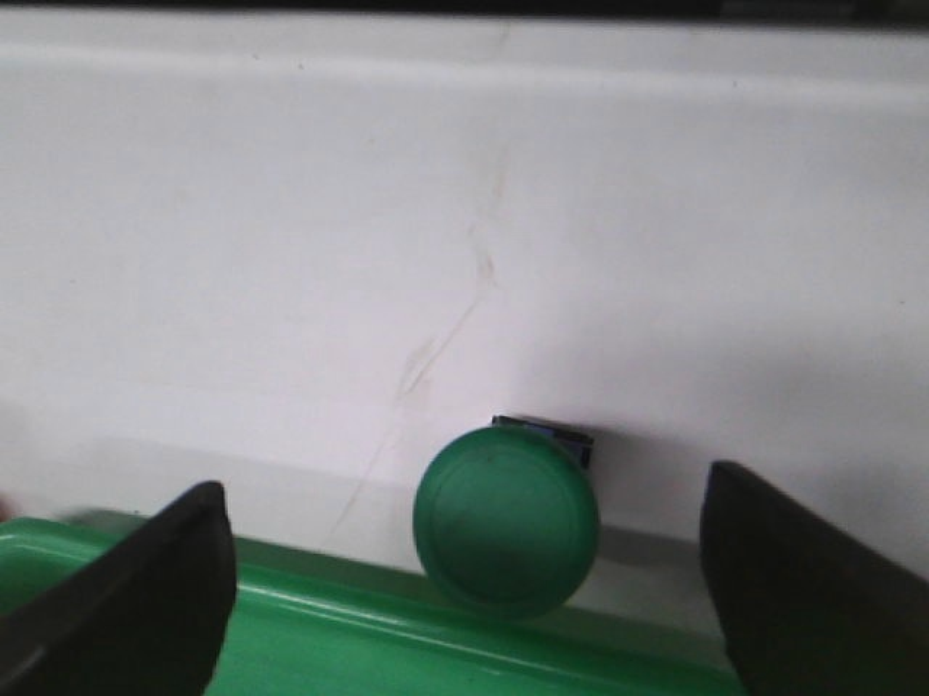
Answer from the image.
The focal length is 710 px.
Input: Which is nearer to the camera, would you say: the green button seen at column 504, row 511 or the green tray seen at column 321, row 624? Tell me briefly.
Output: The green button, it seems.
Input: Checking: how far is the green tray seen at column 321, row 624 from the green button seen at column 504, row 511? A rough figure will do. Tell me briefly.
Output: About 3 inches apart.
